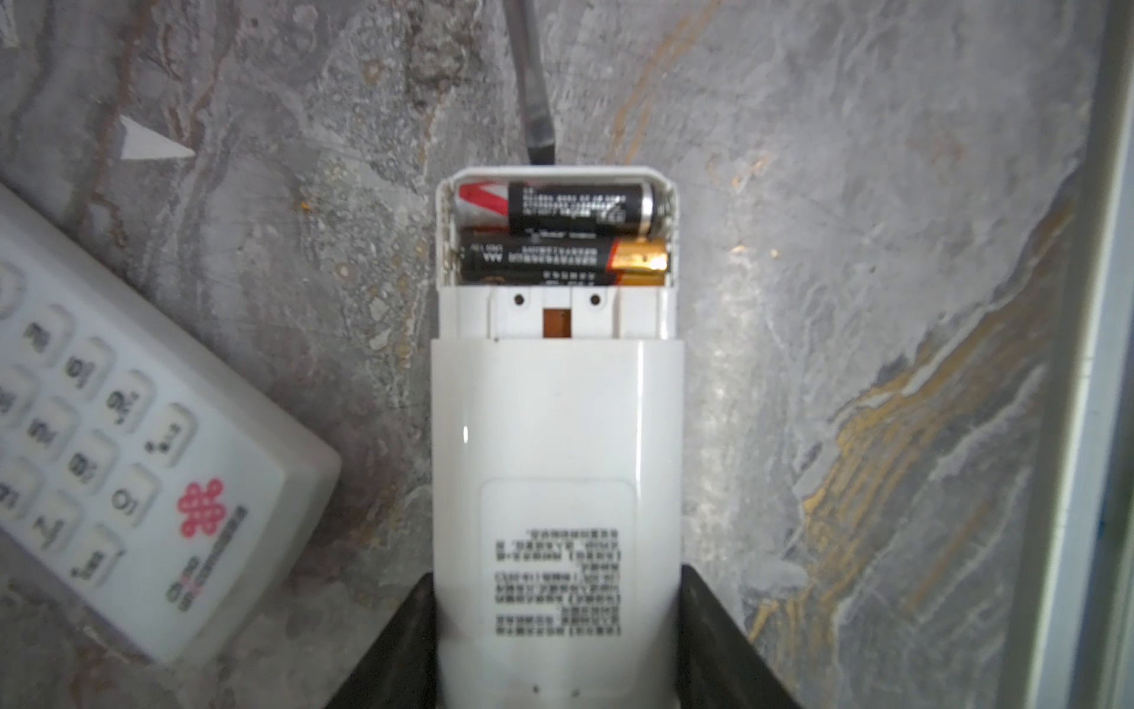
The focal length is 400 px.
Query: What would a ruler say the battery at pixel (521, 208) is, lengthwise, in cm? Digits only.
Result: 4.3
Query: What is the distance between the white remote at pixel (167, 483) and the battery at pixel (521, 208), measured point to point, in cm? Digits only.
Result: 8.7
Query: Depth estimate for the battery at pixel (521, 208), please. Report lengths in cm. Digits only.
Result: 8.5
